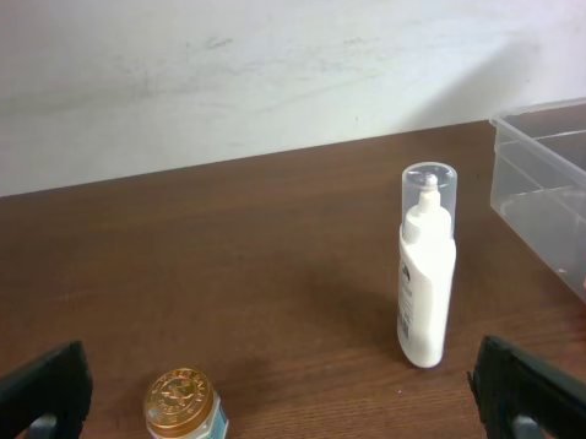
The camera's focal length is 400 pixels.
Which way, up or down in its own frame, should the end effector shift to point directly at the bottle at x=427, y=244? down
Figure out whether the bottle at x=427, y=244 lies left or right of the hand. right
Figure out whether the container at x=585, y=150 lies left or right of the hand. right
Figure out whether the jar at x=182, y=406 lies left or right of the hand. left
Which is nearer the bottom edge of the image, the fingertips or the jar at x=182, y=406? the jar at x=182, y=406
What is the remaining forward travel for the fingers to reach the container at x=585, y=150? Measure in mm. 324 millimeters
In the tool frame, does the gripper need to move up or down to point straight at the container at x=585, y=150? down
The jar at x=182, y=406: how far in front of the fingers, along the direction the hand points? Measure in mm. 80 millimeters
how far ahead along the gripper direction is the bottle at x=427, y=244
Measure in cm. 12.5 centimeters
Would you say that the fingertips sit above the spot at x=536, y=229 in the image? no
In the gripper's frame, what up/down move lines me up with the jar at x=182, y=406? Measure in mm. down: 117 millimeters
